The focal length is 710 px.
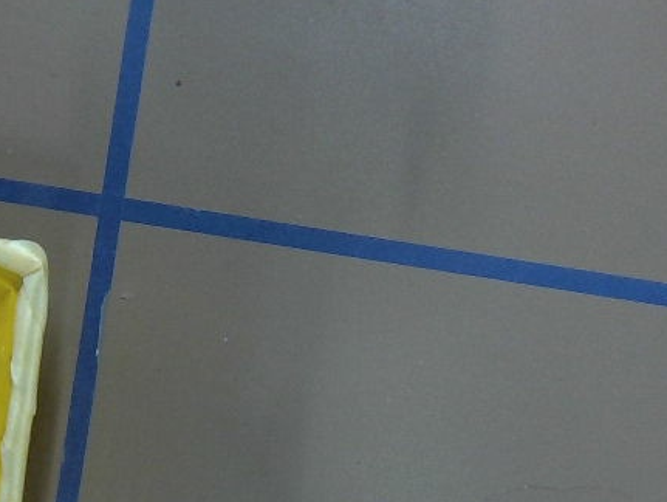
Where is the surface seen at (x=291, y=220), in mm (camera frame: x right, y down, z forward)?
(-18, -13, 313)

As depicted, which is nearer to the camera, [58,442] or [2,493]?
[2,493]

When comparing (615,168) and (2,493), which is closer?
(2,493)

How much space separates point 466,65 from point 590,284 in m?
0.110

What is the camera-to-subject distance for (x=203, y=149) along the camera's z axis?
311mm

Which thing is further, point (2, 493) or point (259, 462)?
point (259, 462)

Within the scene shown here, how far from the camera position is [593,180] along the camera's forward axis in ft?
1.054

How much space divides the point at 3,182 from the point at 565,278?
9.83 inches

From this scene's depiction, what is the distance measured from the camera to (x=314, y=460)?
1.035ft

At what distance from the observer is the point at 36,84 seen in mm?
306

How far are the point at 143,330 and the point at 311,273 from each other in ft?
0.258

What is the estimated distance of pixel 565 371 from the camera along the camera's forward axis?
32.2cm

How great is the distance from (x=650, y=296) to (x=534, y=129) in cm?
9.0

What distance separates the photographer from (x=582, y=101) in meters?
0.321

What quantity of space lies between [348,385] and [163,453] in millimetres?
88

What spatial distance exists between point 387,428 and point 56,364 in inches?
5.90

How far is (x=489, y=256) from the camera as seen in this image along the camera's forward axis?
318 millimetres

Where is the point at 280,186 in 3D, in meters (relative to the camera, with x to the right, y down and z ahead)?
(-0.023, -0.028, 0.313)

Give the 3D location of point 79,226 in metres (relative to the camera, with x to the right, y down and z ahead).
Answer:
(-0.111, -0.011, 0.308)

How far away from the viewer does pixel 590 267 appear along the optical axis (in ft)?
1.056

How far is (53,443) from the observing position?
307 mm
